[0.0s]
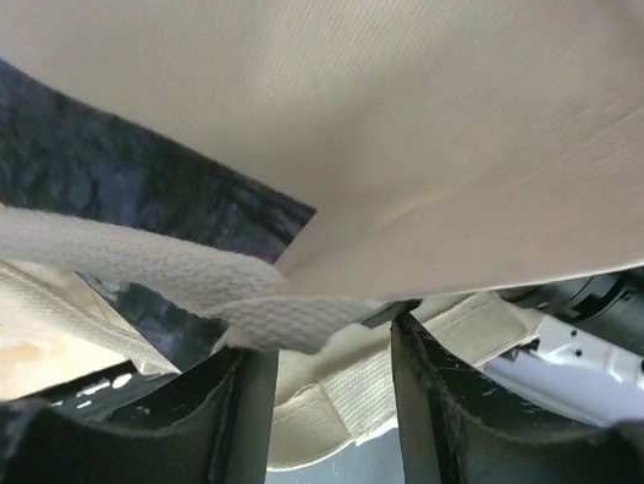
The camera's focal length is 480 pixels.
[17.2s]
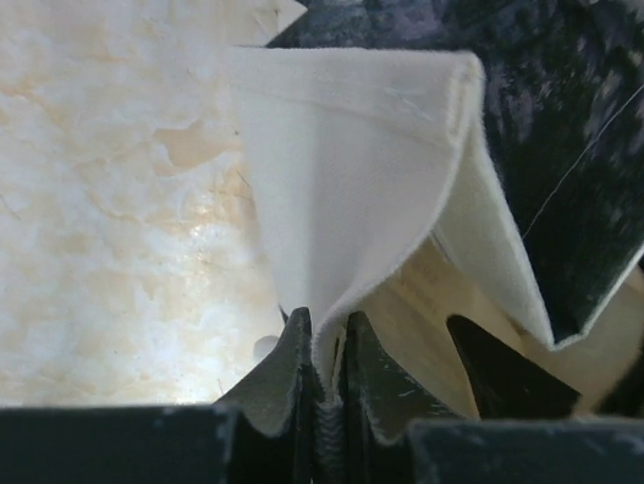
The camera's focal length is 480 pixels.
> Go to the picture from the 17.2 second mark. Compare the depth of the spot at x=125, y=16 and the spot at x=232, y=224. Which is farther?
The spot at x=232, y=224
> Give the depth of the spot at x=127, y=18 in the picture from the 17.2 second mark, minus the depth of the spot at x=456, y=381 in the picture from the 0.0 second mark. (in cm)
18.5 centimetres
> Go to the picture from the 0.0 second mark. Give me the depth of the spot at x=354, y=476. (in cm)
59.0 centimetres
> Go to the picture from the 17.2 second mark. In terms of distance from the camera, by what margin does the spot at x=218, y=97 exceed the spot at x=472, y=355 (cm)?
5.8 centimetres
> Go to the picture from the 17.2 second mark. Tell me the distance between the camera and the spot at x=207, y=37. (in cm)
28.8 centimetres
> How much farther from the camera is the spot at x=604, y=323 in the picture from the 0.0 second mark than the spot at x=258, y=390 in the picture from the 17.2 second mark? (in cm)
8.4 centimetres
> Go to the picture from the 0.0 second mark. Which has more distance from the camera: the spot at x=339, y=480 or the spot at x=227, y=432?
The spot at x=339, y=480
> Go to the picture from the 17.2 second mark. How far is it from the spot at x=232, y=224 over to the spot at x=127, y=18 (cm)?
13.5 centimetres
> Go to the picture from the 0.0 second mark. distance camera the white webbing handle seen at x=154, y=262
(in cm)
10.1 centimetres
